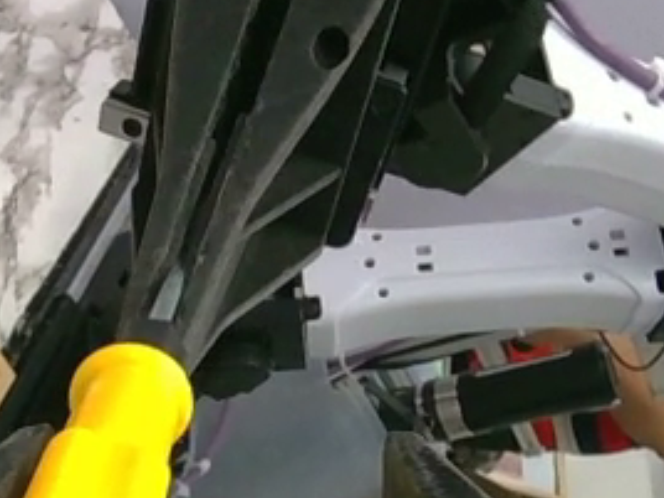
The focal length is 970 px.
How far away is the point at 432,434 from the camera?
1012 millimetres

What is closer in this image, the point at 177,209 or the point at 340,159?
the point at 177,209

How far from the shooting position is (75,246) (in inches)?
24.08

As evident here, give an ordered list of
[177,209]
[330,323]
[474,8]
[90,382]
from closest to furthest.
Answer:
[90,382]
[177,209]
[474,8]
[330,323]

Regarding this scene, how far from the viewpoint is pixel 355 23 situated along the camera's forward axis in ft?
0.705

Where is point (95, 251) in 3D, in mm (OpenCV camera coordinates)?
(-155, 2, 627)

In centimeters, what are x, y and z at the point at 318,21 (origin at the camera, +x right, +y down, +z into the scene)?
(-0.3, -4.9, 21.5)

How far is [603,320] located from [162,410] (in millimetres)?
425

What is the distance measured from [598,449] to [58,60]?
1.341 meters

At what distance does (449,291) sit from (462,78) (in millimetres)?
189

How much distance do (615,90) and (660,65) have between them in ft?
0.121

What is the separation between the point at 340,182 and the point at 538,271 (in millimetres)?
292

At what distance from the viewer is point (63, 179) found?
2.031ft

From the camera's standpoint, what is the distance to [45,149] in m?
0.611

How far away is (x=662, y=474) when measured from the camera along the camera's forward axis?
9.366ft

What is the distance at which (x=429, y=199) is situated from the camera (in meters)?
0.848

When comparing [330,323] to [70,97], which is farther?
[70,97]

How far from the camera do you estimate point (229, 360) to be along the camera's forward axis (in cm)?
51.0

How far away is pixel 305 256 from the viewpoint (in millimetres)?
256

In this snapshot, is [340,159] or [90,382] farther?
[340,159]

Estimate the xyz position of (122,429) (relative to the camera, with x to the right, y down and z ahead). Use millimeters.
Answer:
(-29, 25, 132)

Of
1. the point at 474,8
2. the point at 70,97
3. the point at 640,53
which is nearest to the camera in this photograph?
the point at 474,8

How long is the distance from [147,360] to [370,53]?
11.0cm
